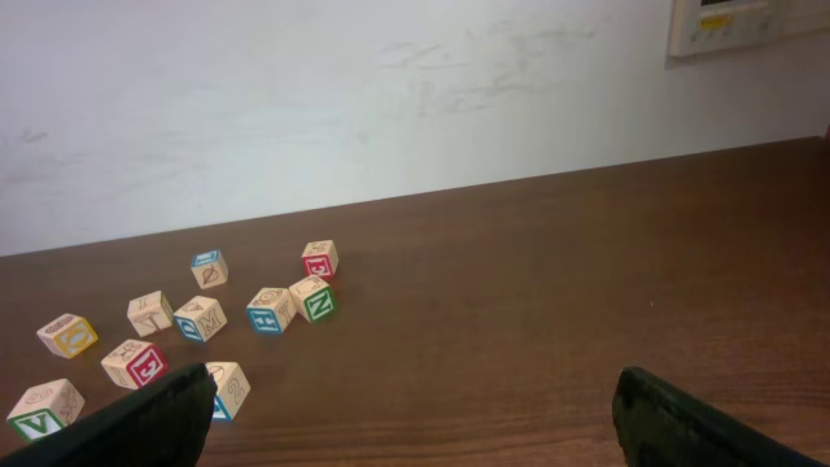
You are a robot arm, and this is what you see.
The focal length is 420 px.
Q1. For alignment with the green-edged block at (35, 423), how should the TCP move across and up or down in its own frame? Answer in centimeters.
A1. 29 cm left and 20 cm down.

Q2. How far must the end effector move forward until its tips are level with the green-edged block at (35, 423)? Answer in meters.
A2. 0.16 m.

